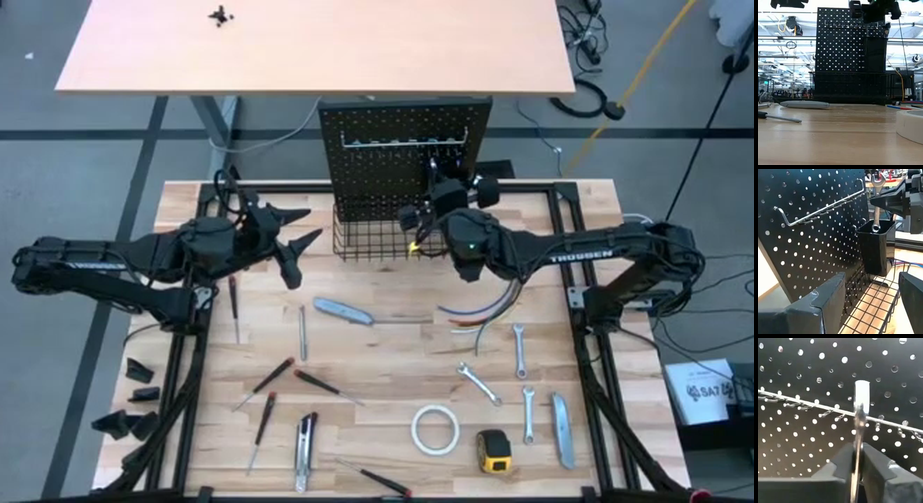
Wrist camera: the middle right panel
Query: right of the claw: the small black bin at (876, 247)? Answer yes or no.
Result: yes
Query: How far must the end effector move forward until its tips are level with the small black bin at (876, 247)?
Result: The small black bin at (876, 247) is 247 millimetres ahead.
